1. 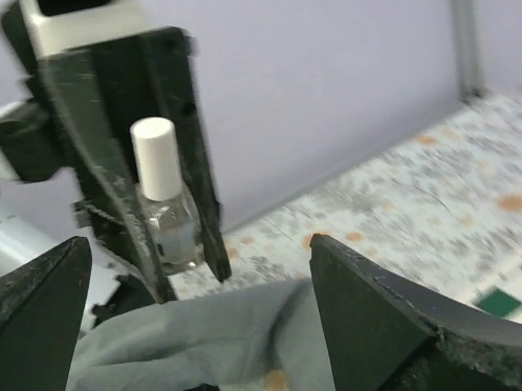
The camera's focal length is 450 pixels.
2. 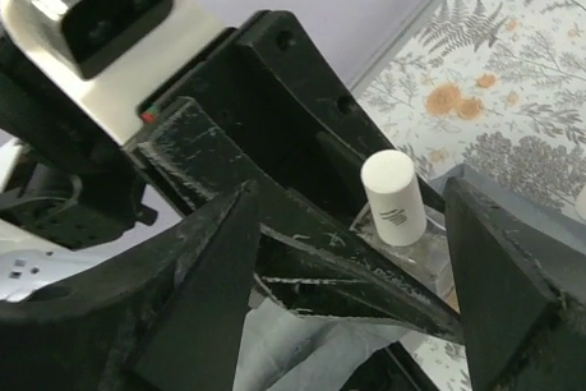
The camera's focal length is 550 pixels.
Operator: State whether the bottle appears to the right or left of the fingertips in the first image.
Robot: Left.
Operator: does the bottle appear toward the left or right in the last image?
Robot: Right.
